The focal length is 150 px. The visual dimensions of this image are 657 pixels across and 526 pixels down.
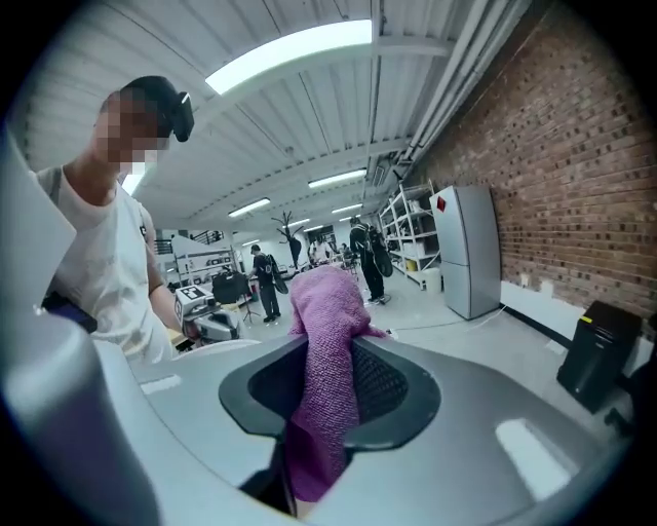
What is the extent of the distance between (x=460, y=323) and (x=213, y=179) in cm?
437.5

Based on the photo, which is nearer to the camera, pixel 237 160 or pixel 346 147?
pixel 237 160

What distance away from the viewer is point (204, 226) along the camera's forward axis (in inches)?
151.87

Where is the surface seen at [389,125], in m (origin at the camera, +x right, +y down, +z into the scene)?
(0.974, -2.175, 1.984)

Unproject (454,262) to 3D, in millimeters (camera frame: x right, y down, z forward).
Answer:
(1437, 45, 1513)

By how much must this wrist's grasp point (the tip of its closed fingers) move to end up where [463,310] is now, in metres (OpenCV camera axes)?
(1.570, 0.559, 1.327)

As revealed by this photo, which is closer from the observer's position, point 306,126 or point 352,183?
point 306,126

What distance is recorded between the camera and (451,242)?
150.3 cm

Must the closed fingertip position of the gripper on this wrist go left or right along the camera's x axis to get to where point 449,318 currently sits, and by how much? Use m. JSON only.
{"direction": "right", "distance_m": 1.466}

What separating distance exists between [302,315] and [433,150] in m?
3.22

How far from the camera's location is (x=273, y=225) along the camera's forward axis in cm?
463.5

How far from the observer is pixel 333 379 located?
0.260 feet

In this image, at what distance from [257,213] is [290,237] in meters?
3.38

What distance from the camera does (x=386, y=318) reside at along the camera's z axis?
2.06 meters

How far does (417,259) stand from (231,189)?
4.08 metres

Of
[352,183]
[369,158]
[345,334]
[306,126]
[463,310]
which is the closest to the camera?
[345,334]

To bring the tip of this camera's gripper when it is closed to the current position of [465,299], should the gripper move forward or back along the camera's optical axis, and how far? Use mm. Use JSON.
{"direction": "forward", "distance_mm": 1278}

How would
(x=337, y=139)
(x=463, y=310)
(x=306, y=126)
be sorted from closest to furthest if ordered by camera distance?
1. (x=463, y=310)
2. (x=306, y=126)
3. (x=337, y=139)

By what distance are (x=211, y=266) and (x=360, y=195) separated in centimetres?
471.7

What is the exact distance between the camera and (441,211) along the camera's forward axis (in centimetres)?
152.9

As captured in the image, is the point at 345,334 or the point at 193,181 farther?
the point at 193,181

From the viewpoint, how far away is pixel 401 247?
11.514 ft

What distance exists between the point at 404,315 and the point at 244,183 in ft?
12.49

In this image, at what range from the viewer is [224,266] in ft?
13.06

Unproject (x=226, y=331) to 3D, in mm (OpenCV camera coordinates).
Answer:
(-199, 140, 249)

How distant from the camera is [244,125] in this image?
145.6 cm

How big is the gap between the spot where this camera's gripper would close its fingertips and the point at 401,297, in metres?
2.90
